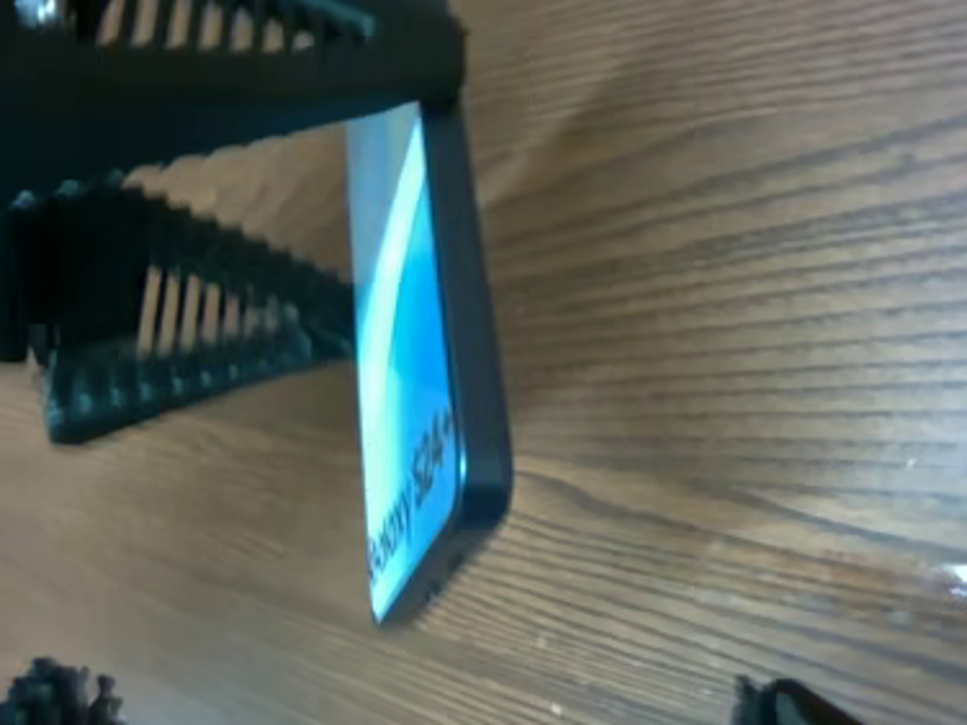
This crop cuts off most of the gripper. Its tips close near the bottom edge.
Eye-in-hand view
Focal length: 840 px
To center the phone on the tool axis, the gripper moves 0cm to the left and 3cm up.
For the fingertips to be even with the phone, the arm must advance 5cm.
